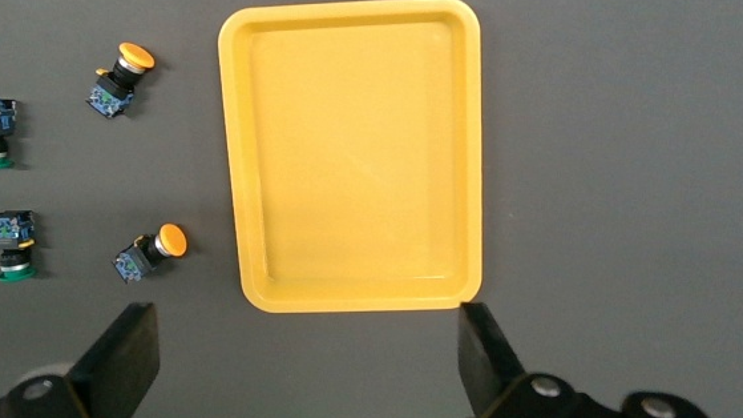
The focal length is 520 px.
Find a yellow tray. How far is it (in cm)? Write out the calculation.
Pixel: (352, 156)
Edge pixels: (348, 2), (357, 311)
Size in the image = √((357 - 348)² + (311 - 2)²) = 309 px
True size ≈ 33.3 cm
Distance from the camera = focal length · true size / size in the image = 520 · 33.3 / 309 = 56.0 cm
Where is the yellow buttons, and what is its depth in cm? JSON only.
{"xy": [117, 80], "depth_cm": 54.7}
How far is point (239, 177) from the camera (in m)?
0.56
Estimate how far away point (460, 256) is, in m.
0.58
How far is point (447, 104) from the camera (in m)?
0.55
